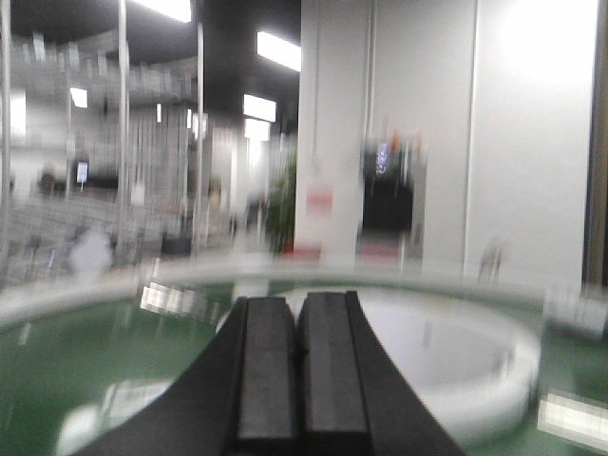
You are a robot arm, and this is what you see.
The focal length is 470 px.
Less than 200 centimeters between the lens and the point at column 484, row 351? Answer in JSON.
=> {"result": true}
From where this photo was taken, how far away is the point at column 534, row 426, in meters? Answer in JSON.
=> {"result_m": 0.646}
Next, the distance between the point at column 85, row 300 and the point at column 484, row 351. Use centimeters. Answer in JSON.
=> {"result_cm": 94.7}
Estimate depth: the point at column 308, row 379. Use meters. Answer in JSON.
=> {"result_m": 0.089}
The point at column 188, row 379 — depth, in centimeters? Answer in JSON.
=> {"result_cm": 9.1}
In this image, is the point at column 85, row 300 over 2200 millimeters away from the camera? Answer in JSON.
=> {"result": false}
